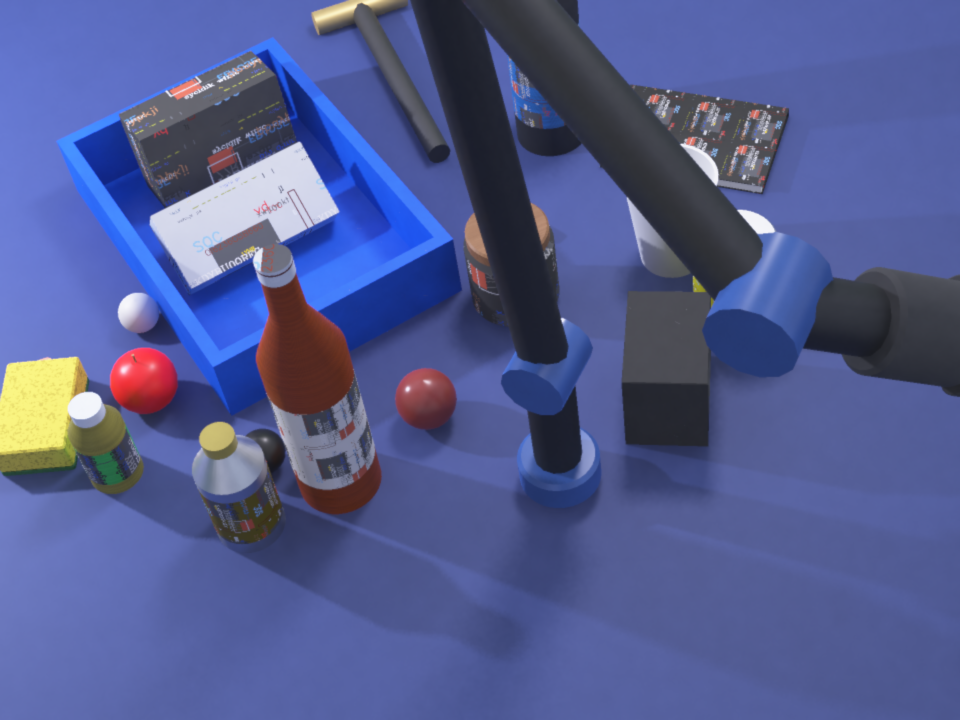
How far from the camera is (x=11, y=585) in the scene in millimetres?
1458

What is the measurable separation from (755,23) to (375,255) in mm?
521

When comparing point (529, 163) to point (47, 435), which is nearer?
point (47, 435)

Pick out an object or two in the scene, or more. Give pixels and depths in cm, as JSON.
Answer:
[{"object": "bottle", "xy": [103, 444], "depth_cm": 145.4}]

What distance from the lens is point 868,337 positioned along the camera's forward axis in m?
0.930

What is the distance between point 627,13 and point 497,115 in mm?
777

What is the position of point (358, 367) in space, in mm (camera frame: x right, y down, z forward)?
(-117, 7, 1572)

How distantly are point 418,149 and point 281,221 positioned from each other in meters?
0.193

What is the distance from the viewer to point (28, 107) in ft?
6.130

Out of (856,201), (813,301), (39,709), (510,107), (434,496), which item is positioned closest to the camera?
(813,301)

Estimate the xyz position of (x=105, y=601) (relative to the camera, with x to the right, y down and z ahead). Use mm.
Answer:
(-330, 213, 1436)

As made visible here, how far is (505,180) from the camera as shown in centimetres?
116.7

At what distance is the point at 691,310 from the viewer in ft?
4.761

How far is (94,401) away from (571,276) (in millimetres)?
480

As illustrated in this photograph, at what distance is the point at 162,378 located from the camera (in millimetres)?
1531

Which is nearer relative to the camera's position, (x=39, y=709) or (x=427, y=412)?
(x=39, y=709)

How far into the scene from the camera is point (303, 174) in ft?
5.438

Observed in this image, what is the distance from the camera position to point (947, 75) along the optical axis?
1.736 m
